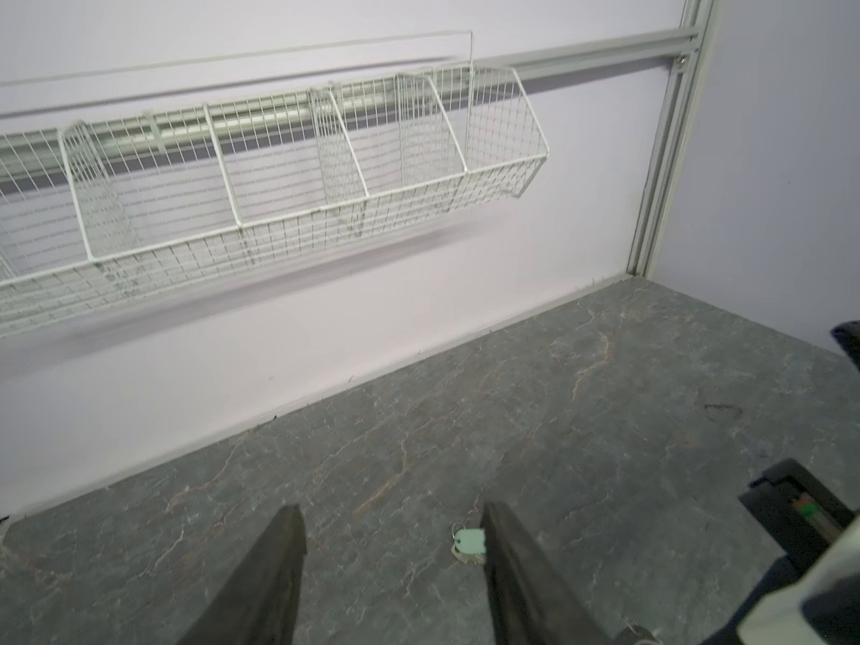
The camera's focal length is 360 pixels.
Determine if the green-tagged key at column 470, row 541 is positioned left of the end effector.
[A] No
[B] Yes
A
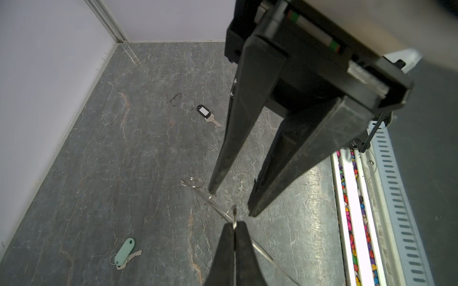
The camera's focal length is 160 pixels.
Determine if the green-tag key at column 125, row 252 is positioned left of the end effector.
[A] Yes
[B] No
A
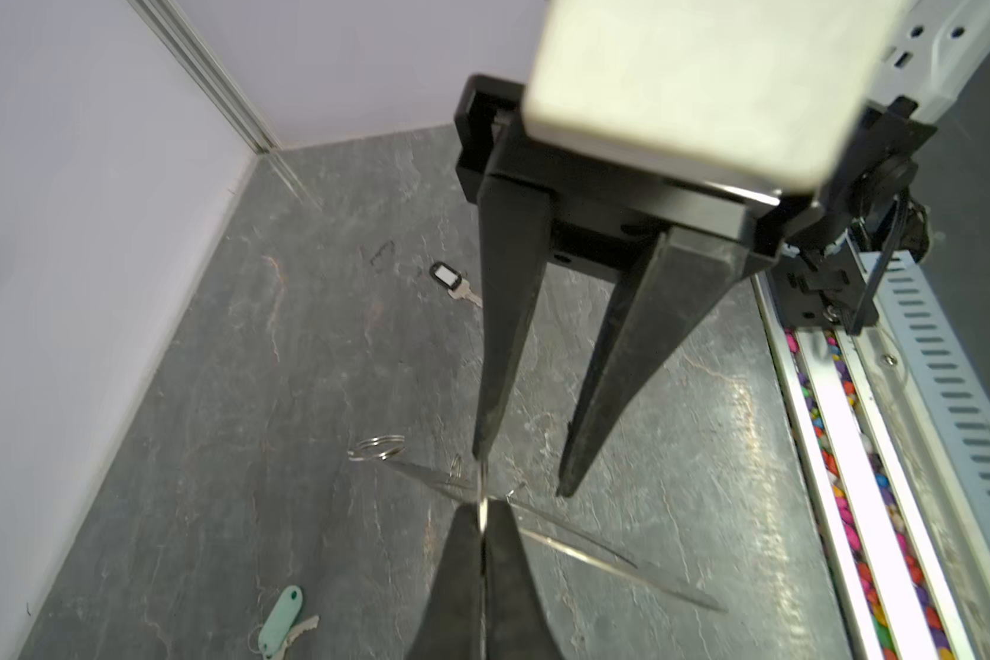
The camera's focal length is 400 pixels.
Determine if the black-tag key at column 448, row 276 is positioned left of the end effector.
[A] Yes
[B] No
A
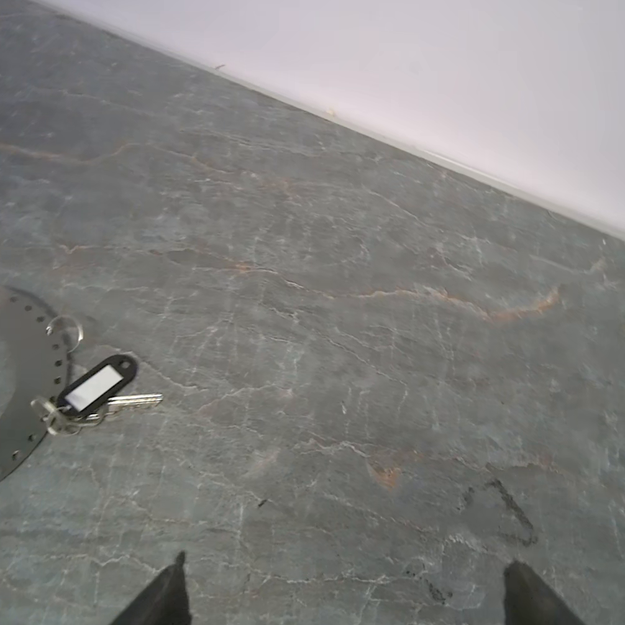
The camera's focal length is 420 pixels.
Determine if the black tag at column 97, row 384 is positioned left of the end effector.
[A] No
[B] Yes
B
